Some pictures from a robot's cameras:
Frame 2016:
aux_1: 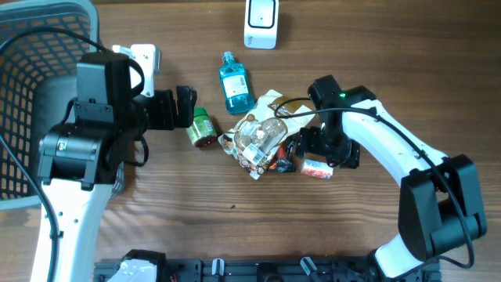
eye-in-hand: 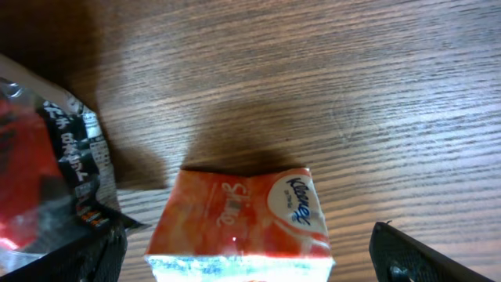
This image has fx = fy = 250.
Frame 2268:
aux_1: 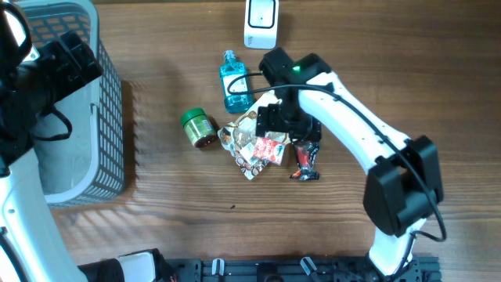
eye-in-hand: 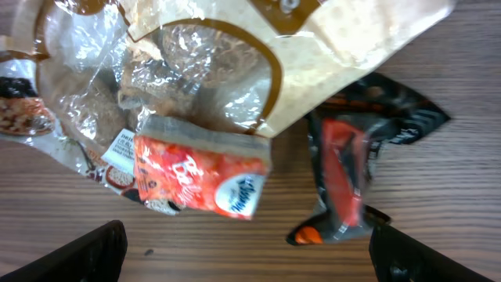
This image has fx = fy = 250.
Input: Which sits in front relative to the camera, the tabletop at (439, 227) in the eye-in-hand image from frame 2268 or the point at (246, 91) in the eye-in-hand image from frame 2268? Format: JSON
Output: {"result": "point at (246, 91) in the eye-in-hand image from frame 2268"}
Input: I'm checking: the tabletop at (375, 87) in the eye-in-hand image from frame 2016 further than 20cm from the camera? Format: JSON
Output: {"result": false}
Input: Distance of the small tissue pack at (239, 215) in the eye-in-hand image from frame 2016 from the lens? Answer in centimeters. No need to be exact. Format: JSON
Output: {"result_cm": 11}
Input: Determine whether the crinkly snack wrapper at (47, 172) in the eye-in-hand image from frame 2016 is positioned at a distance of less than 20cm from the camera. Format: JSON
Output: {"result": true}
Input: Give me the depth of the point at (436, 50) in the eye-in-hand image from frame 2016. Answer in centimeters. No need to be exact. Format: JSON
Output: {"result_cm": 10}
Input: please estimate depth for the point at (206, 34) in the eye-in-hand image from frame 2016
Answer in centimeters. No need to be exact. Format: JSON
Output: {"result_cm": 10}
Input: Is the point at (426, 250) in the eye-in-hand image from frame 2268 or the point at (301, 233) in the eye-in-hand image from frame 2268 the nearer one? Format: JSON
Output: {"result": "point at (426, 250) in the eye-in-hand image from frame 2268"}
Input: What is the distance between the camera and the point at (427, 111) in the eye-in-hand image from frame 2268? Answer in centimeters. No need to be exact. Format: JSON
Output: {"result_cm": 15}
